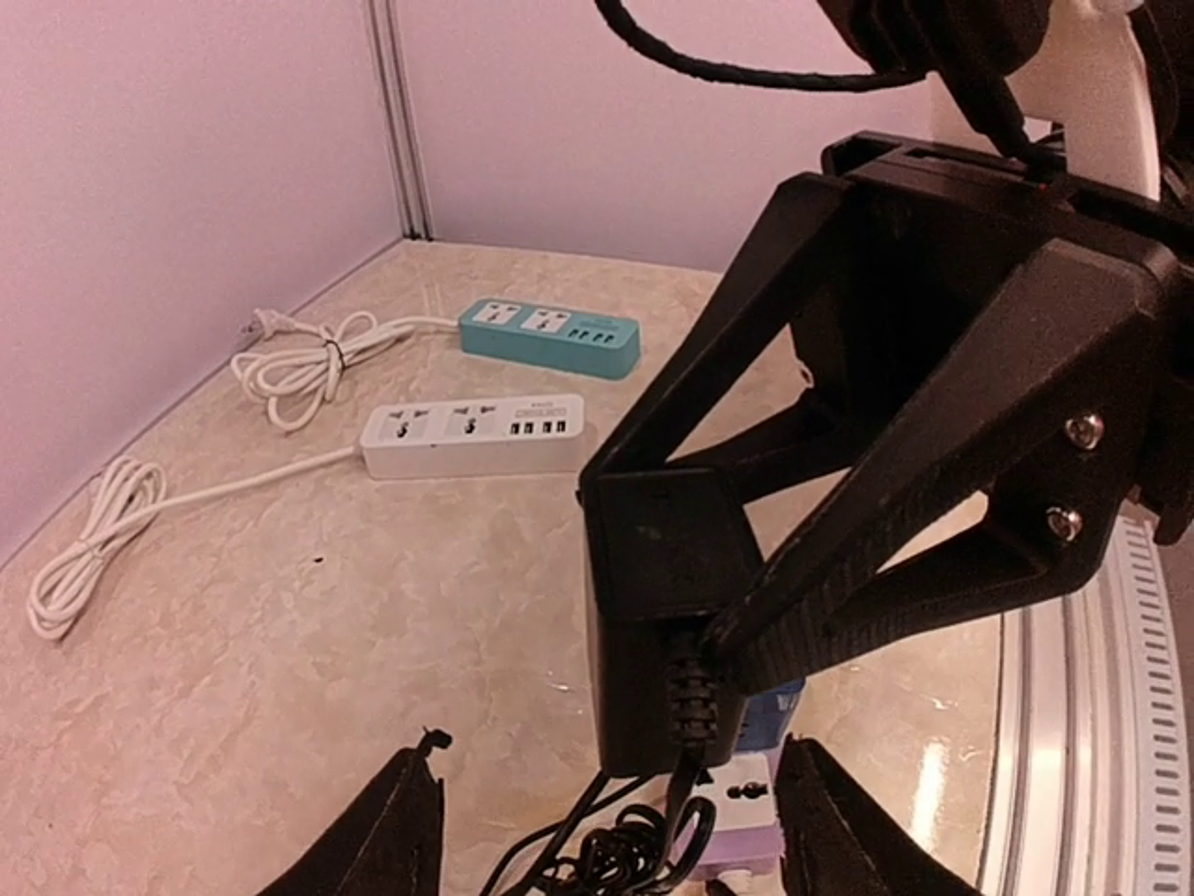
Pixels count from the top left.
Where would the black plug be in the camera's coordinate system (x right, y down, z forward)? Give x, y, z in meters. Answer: (0.007, 0.029, 0.092)
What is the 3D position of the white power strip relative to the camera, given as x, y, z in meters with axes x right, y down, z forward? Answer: (-0.082, -0.009, 0.439)
